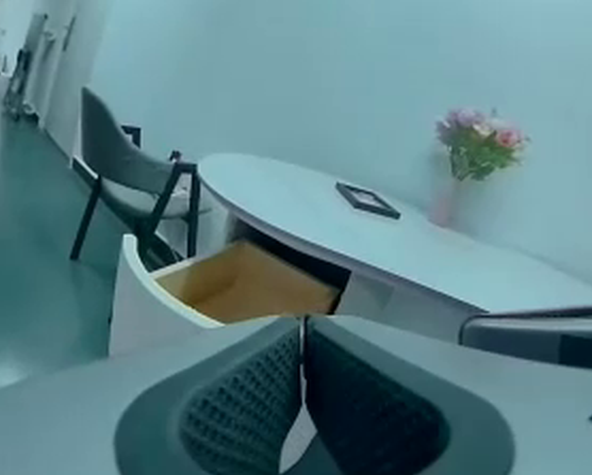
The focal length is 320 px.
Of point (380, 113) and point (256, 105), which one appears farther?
point (256, 105)

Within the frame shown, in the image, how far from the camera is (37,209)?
1.588 meters

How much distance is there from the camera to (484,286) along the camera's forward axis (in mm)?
494

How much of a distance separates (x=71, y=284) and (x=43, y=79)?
2811 mm

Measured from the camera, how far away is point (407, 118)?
2.972 ft

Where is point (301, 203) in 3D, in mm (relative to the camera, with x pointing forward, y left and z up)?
(612, -10, 64)

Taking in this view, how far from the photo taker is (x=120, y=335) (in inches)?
16.23

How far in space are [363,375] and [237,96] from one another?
1.335 m

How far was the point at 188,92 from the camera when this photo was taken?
1.405 metres

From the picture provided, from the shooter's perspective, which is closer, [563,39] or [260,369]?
[260,369]

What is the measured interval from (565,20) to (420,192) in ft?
2.225

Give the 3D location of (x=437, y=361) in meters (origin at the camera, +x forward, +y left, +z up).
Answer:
(0.082, -0.037, -0.034)

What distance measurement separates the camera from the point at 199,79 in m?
1.357

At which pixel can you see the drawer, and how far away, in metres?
(235, 284), 0.712 metres

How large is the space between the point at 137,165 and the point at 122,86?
1209 mm

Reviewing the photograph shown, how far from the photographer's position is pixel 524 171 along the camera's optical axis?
30.19 inches

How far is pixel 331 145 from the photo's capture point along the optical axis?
3.456ft

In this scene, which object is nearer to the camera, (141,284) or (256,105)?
(141,284)
